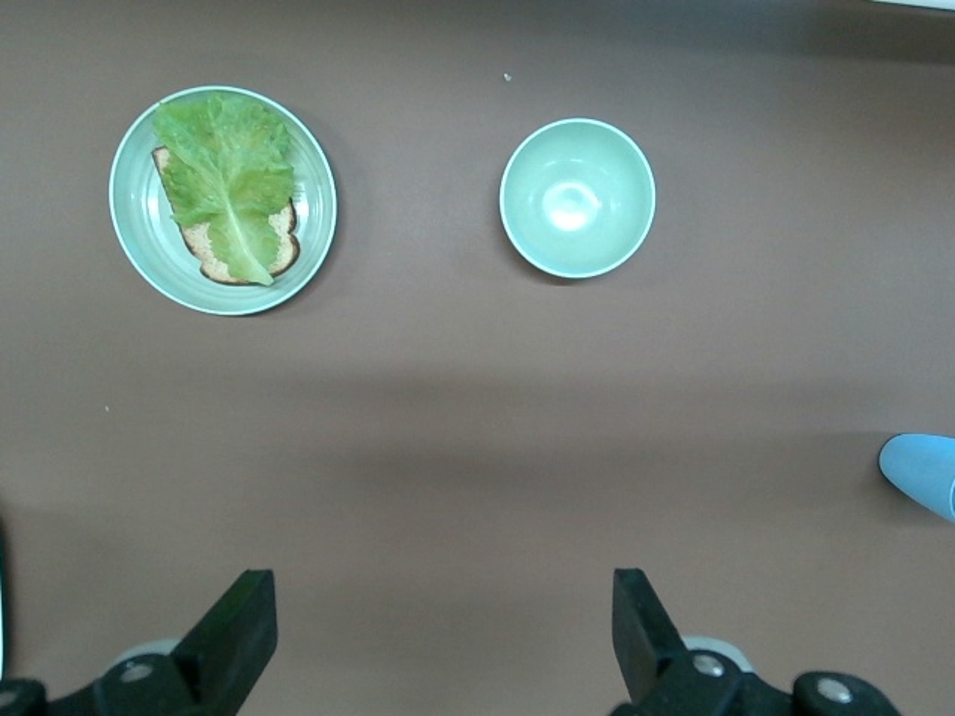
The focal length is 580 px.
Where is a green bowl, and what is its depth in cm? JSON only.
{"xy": [578, 190], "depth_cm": 53.5}
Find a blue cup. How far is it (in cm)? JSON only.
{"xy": [916, 463], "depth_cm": 54.9}
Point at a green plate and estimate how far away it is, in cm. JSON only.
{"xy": [151, 237], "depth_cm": 52.4}
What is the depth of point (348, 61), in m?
0.527
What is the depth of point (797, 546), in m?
0.608
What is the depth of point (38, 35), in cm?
51.3
